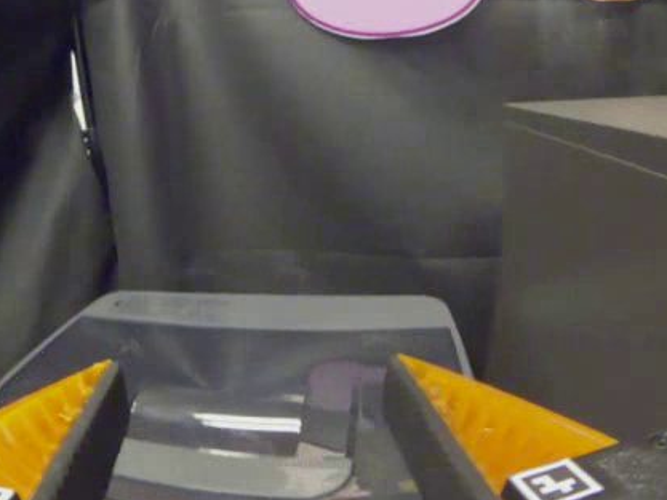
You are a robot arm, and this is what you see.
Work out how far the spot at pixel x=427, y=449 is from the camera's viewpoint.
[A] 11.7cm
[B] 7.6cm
[A]
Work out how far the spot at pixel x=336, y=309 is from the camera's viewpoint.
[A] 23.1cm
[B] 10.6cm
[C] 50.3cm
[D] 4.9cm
[C]
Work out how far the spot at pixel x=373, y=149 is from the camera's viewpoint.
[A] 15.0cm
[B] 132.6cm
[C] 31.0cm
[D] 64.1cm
[D]
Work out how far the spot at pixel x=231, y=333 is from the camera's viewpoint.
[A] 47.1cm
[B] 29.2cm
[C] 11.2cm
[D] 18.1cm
[A]
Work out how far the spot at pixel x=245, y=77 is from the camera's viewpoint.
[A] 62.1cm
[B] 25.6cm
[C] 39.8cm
[A]
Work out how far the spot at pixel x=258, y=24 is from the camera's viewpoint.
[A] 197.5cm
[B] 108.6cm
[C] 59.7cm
[C]
